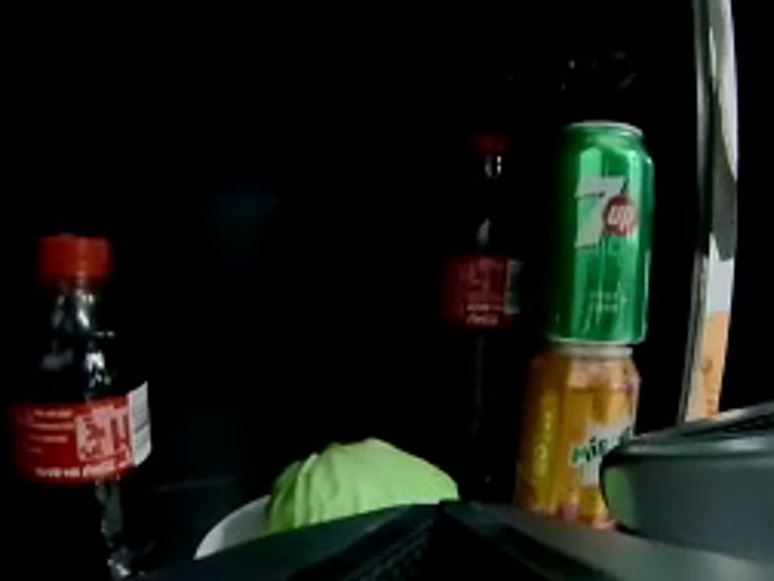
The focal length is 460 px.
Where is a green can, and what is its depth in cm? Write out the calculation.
Location: (600, 247)
Opposite edges: (594, 341), (612, 123)
Size in pixels = √((612 − 594)² + (341 − 123)²) = 219 px
Real size ≈ 10.2 cm
Depth = focal length × real size / size in pixels = 460 × 10.2 / 219 = 21.4 cm
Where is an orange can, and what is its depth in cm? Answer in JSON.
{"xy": [582, 407], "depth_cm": 21.1}
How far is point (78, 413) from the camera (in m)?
0.140
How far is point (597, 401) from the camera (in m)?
0.209
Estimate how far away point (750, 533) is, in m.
0.089
